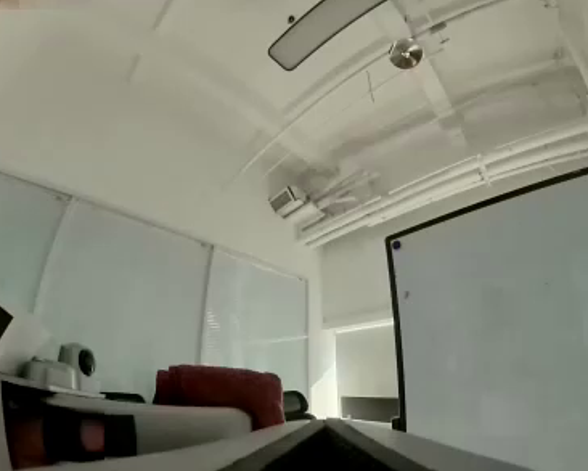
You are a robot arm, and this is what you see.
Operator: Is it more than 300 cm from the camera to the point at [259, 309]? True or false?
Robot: false
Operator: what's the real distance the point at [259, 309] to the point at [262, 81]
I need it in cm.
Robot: Somewhere around 219.0 cm.
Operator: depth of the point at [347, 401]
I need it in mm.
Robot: 1967 mm.
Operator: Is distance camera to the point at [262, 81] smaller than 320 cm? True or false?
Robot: true
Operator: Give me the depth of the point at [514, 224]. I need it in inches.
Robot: The camera is 19.3 in from the point at [514, 224].
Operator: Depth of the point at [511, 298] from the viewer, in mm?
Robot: Estimated at 430 mm.
